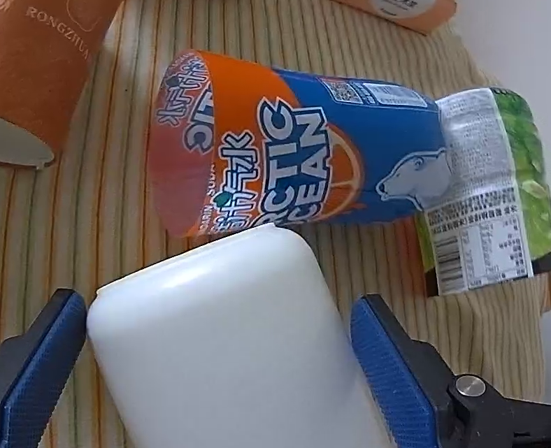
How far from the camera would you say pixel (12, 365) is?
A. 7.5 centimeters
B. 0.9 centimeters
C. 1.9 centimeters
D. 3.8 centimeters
A
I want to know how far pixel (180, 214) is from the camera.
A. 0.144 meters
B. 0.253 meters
A
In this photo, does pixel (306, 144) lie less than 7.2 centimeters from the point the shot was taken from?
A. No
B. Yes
A
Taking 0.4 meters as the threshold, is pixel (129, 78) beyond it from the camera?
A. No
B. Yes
A
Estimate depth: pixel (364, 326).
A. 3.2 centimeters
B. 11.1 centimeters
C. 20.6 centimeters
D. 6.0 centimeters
B
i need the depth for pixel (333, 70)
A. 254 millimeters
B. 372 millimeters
A
